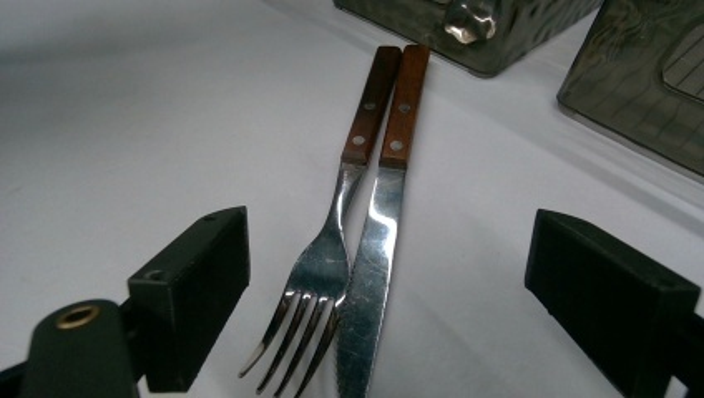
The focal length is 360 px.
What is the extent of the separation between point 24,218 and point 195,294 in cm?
15.6

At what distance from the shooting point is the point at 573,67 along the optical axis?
0.177 metres

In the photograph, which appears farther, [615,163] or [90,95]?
[90,95]

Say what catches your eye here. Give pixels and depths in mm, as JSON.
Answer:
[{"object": "wooden-handled fork", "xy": [336, 249], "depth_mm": 144}, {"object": "white table", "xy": [125, 125], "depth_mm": 203}]

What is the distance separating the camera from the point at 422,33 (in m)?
0.229

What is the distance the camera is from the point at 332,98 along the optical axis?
0.683ft

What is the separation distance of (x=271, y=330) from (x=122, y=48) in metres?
0.245

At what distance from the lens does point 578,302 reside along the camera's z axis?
7.9cm

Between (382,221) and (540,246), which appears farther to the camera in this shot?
(382,221)

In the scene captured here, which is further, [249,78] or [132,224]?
[249,78]

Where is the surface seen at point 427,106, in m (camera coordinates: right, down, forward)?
(0.042, -0.051, 0.201)

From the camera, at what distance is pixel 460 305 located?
0.427ft

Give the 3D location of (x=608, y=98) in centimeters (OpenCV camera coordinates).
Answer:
(12.3, -4.8, 17.1)

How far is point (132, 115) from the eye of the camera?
0.209 m

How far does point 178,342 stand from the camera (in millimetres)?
63

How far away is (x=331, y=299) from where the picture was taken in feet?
0.434

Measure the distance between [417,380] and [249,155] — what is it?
12.8cm

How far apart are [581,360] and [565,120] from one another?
125mm
